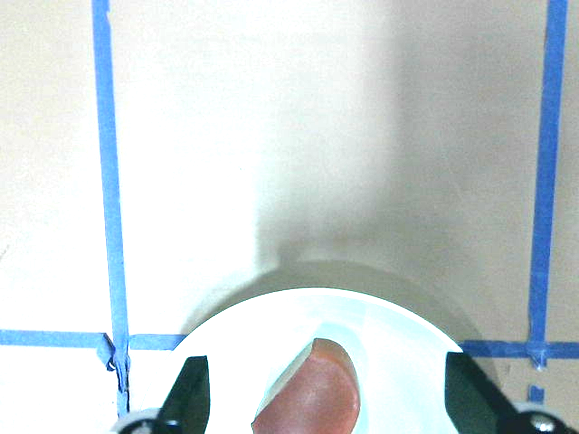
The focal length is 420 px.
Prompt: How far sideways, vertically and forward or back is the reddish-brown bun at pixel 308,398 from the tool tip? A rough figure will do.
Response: 1 cm to the left, 3 cm down, 4 cm forward

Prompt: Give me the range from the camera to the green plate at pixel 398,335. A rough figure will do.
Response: roughly 23 cm

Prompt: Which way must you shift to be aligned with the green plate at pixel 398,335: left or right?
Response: right

